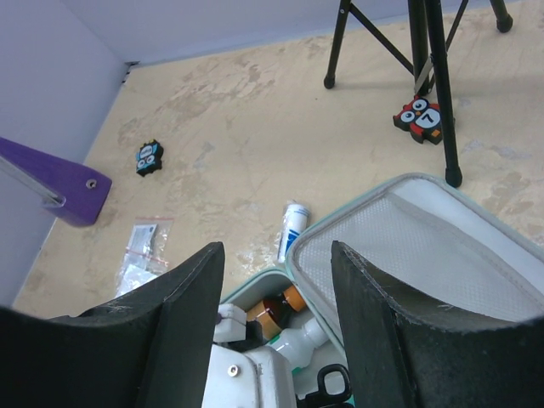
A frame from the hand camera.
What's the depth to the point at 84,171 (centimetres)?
63.9 cm
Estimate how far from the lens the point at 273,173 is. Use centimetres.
52.9 cm
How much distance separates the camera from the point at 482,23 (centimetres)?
48.5 cm
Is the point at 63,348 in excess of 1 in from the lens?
yes
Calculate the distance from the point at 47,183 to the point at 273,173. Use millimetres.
402 mm
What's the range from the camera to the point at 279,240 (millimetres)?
474 mm
